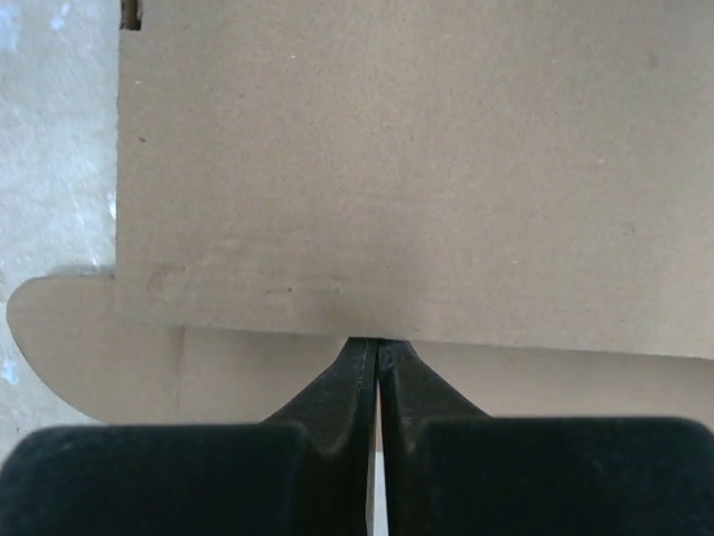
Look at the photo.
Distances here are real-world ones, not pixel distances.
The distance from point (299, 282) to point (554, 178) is 66 mm.
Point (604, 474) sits 31 mm from the camera.
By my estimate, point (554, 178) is 121 mm from the camera.
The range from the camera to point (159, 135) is 114 mm.
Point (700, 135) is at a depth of 122 mm.
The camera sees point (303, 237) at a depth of 119 mm.
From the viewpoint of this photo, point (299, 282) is 121 mm away.
